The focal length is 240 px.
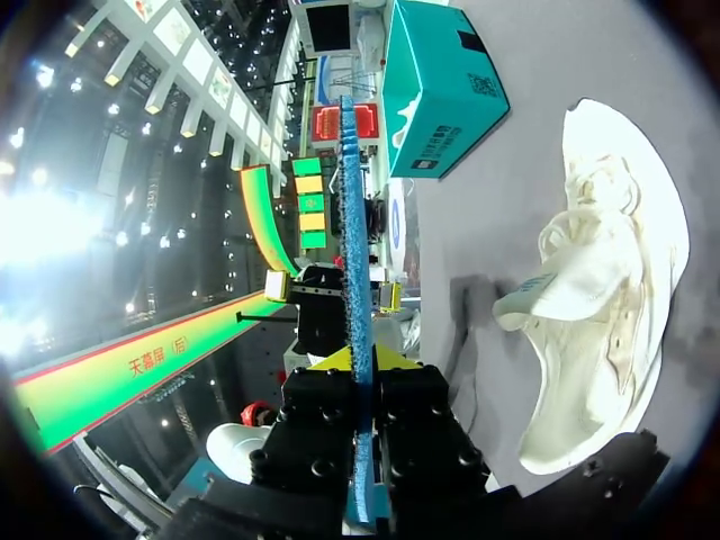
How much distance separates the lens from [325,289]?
26.8cm

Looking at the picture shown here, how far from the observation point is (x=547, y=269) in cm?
9.6

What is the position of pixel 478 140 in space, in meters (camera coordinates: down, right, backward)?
(-0.218, 0.210, -0.366)

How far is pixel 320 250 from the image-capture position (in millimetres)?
8108

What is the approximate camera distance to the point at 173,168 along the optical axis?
4281mm

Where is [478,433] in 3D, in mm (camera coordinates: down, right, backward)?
(360, 234, -349)

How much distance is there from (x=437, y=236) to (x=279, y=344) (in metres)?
7.925

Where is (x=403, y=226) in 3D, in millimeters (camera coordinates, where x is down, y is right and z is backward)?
(-631, 764, -4683)

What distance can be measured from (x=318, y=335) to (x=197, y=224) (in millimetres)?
6953

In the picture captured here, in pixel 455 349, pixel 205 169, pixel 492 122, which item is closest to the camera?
pixel 492 122

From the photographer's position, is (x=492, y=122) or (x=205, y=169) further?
(x=205, y=169)

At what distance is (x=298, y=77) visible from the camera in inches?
286.46

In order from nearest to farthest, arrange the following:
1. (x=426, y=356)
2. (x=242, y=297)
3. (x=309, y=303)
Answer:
(x=309, y=303) → (x=426, y=356) → (x=242, y=297)

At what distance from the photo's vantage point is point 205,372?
5.013 metres

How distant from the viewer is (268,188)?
7247 mm

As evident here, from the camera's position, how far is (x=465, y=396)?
1.460 ft

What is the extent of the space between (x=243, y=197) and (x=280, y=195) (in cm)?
135.0

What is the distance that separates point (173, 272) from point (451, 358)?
641.7cm

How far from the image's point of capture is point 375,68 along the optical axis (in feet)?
17.324

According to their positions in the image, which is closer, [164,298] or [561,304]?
[561,304]

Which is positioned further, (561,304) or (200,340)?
(200,340)

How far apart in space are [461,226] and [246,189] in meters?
8.172

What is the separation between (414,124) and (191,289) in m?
6.860
